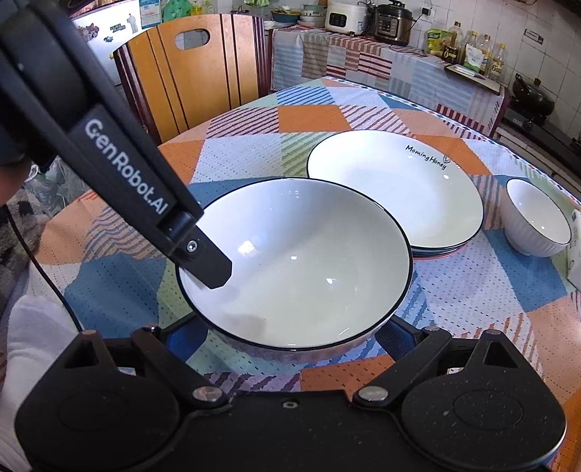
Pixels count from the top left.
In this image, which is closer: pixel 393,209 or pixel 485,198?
pixel 393,209
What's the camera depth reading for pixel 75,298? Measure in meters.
about 0.223 metres
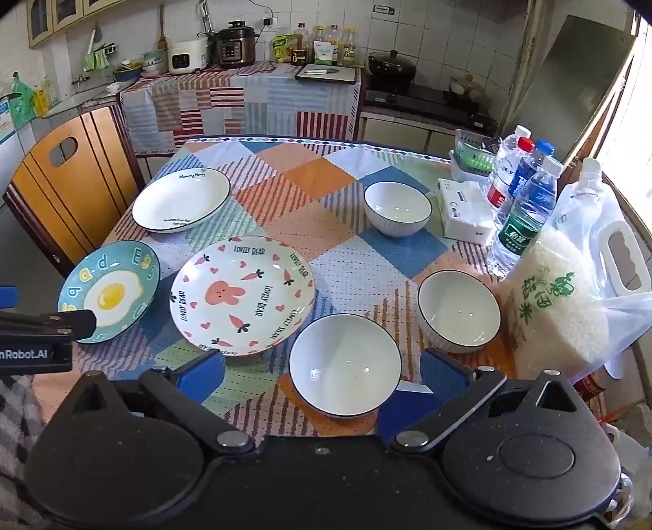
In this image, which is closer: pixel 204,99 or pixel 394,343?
pixel 394,343
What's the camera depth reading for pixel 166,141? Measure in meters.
about 1.456 metres
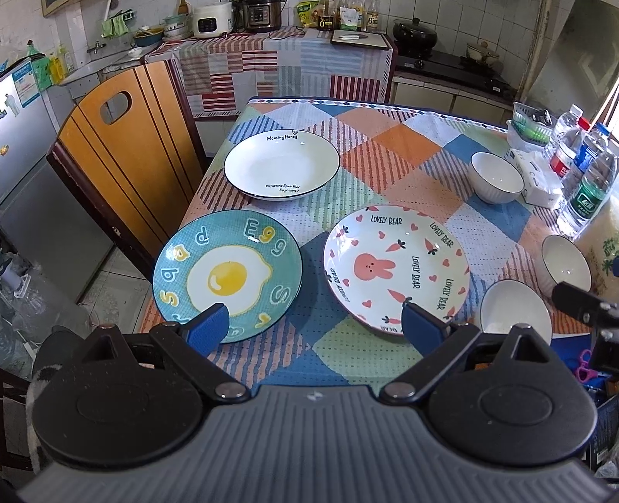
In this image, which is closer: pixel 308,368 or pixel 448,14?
pixel 308,368
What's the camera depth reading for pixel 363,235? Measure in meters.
about 0.414 metres
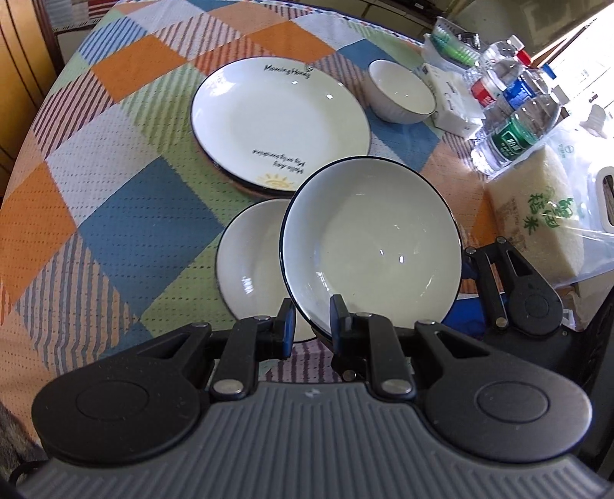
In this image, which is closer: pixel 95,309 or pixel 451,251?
pixel 451,251
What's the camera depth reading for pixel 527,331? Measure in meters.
about 0.125 metres
